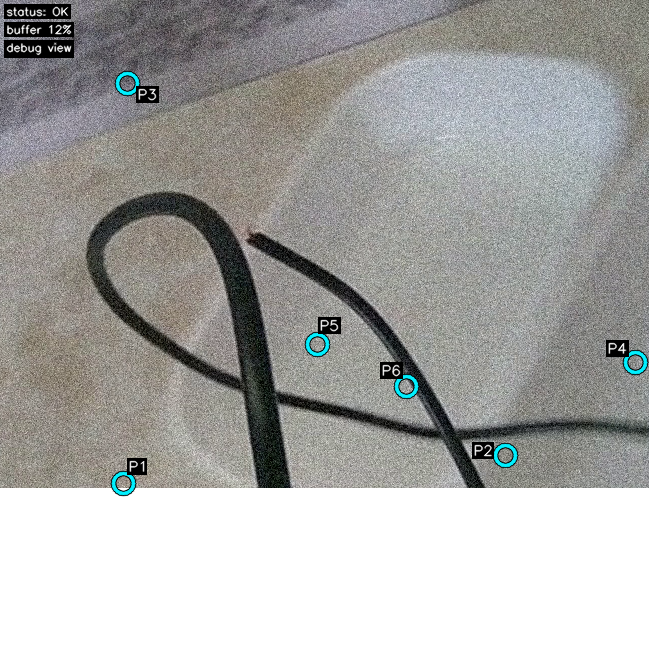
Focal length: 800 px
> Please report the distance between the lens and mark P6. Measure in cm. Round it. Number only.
40
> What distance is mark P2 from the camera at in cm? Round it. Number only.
31
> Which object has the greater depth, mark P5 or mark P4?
mark P5
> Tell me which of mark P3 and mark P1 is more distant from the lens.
mark P3
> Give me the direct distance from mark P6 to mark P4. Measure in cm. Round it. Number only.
11
